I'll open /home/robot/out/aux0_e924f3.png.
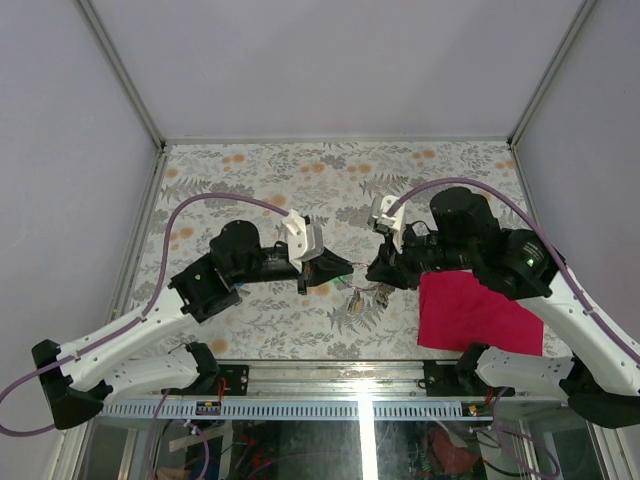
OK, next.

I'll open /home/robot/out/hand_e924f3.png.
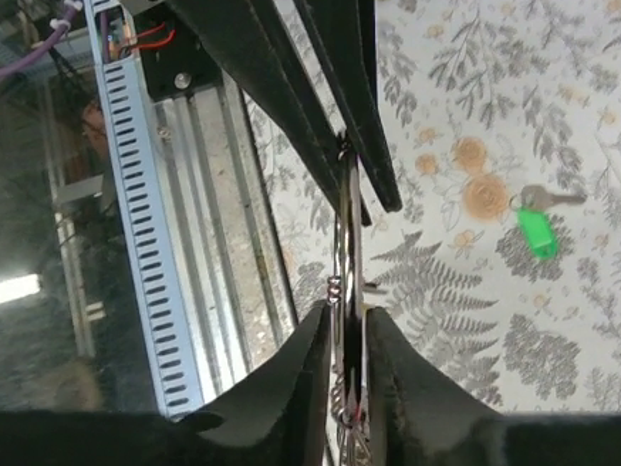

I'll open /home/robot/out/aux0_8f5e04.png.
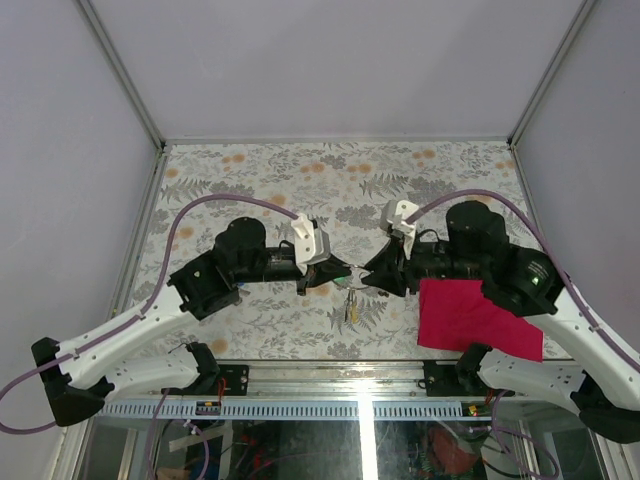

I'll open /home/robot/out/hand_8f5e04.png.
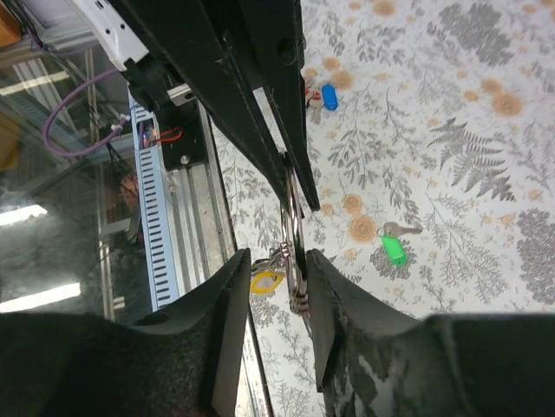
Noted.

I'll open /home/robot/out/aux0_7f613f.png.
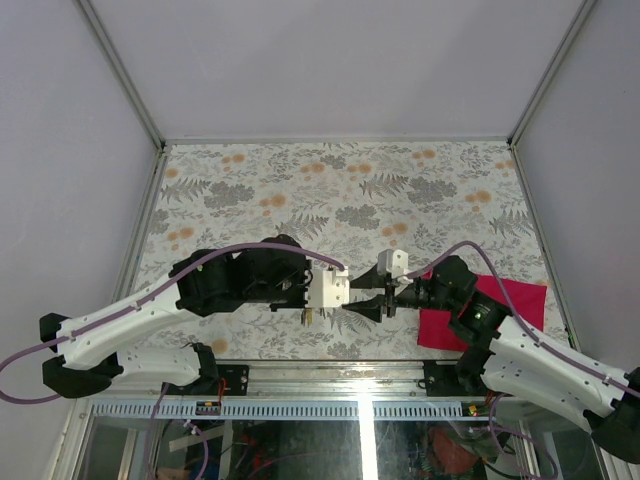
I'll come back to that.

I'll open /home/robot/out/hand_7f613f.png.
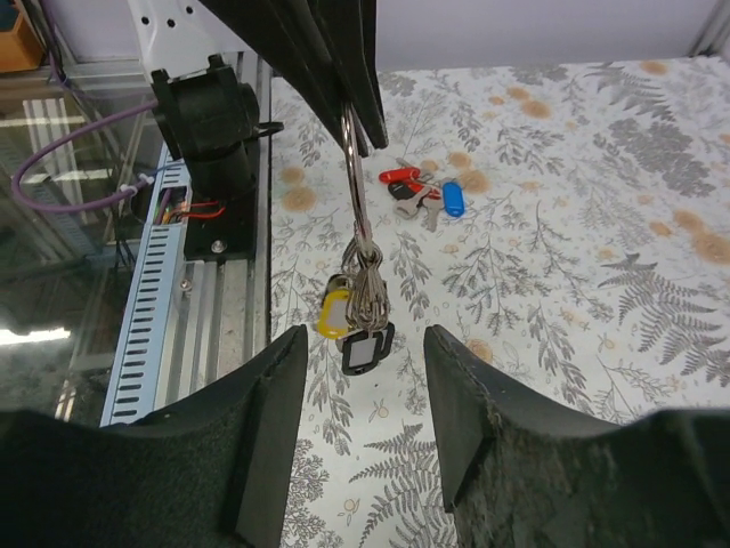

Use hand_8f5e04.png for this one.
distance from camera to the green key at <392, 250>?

~47.0 centimeters

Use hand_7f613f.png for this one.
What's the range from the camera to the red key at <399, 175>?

~51.4 centimeters

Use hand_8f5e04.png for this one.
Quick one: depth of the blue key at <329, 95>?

~55.7 centimeters

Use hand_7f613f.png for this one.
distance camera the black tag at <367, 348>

~24.3 centimeters

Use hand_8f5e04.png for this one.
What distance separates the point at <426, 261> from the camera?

~46.4 centimeters

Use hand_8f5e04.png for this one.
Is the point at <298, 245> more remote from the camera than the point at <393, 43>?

No

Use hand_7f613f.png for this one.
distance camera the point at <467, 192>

~51.1 centimeters

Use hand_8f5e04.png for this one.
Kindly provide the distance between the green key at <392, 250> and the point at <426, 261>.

~4.8 centimeters

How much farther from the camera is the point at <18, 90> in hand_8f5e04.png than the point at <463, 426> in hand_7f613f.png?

53.7 centimeters

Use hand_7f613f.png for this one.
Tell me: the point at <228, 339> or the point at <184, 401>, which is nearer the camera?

The point at <184, 401>

